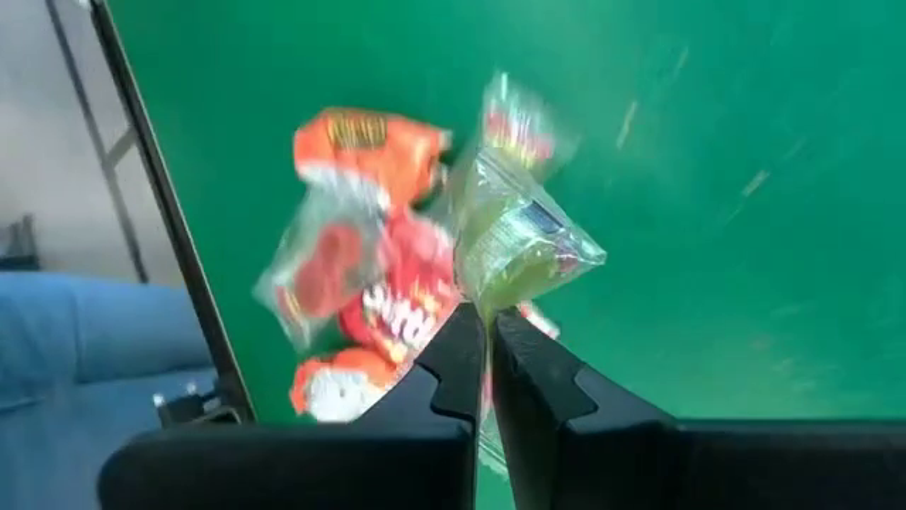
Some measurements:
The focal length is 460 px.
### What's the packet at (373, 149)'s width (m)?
The width of the packet at (373, 149) is 0.033m.

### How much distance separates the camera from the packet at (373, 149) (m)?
The packet at (373, 149) sits 0.184m from the camera.

